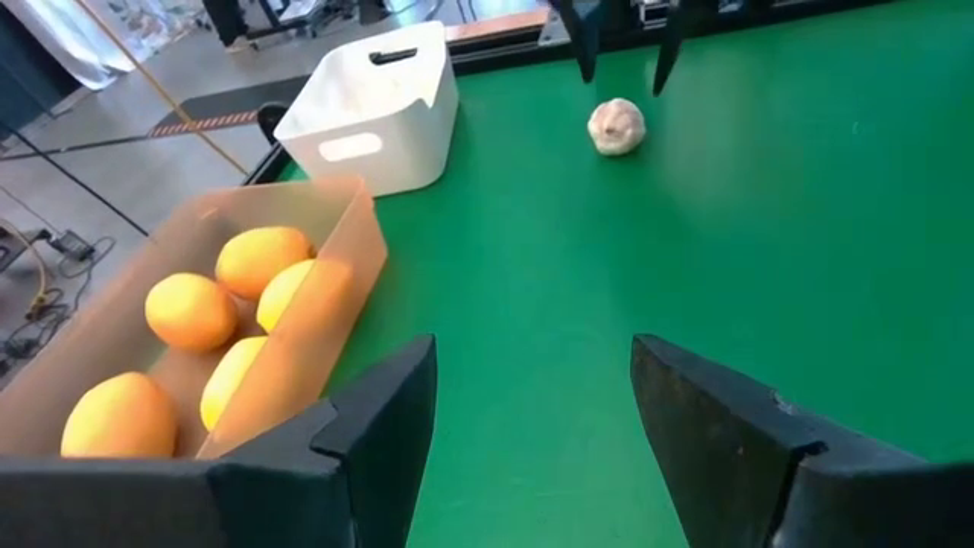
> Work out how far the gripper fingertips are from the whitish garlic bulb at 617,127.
32.6 centimetres
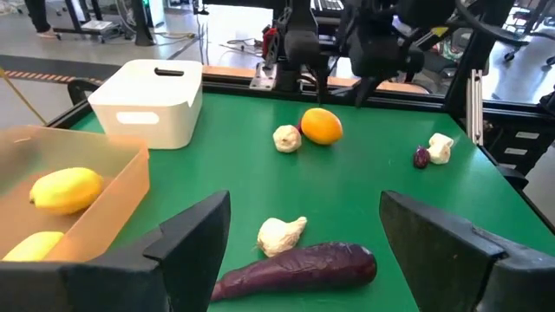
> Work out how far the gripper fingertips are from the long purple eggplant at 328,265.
16.9 centimetres
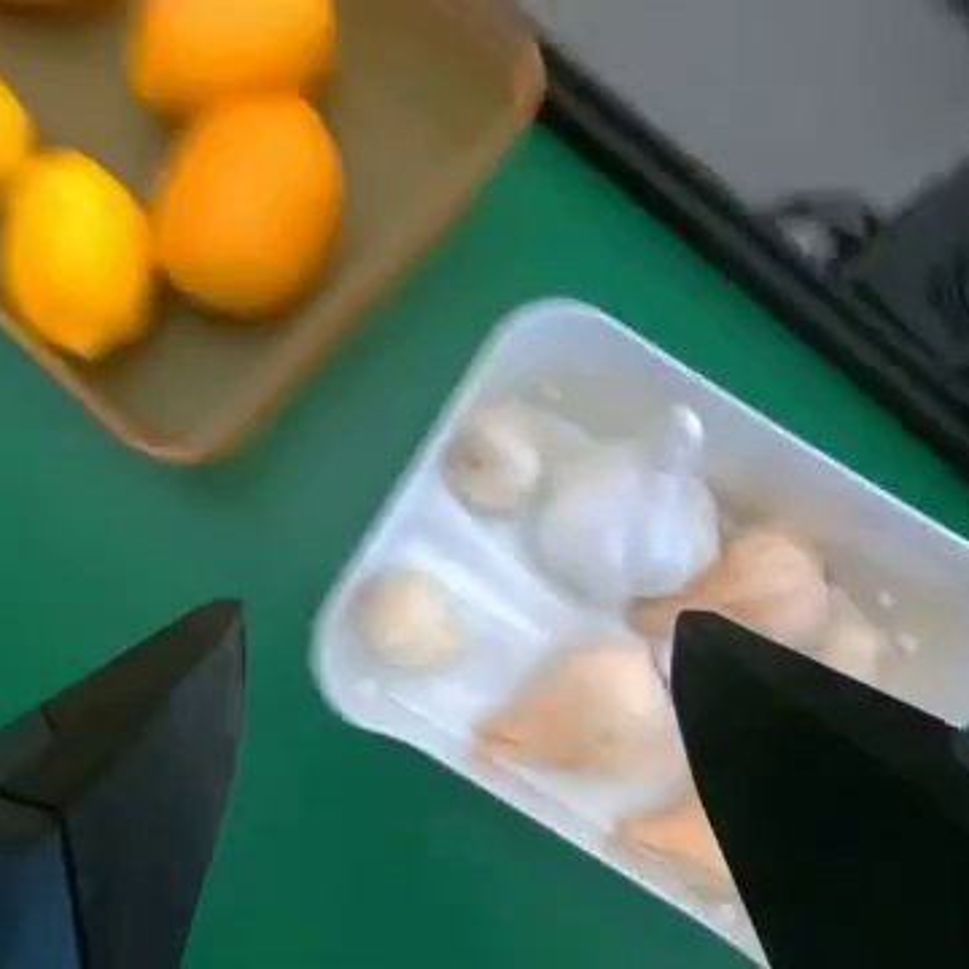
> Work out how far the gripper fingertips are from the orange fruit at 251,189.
21.3 centimetres
